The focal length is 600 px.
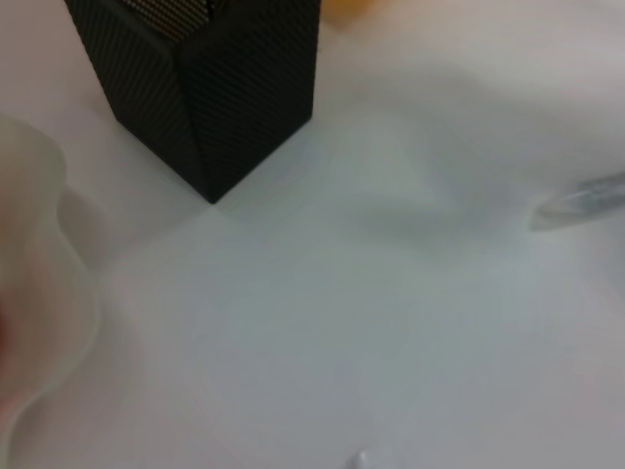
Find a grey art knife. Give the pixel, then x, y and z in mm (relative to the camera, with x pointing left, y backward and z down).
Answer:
(585, 199), at (-132, -296, -17)

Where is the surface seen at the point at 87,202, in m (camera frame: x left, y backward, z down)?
(0.106, -0.285, -0.015)

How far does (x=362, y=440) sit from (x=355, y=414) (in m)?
0.011

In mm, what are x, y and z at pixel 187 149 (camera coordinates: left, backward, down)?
(53, -252, -36)

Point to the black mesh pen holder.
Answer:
(209, 78)

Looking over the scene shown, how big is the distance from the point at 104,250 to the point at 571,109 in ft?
0.807

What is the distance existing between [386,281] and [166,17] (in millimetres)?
145

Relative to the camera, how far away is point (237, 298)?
0.885ft

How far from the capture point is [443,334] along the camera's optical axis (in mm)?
268

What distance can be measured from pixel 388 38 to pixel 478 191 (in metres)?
0.102

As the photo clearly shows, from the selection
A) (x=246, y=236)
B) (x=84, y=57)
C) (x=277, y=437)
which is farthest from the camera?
(x=84, y=57)

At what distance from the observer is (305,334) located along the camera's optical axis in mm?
265

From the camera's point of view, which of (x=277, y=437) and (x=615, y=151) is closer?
(x=277, y=437)

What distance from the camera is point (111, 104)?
29.0 cm

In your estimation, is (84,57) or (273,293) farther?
(84,57)

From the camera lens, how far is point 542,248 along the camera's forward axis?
28.7cm

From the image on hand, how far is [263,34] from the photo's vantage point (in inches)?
8.60

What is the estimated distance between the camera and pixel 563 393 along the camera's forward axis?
0.260 metres

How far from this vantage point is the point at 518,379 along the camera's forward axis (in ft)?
0.859
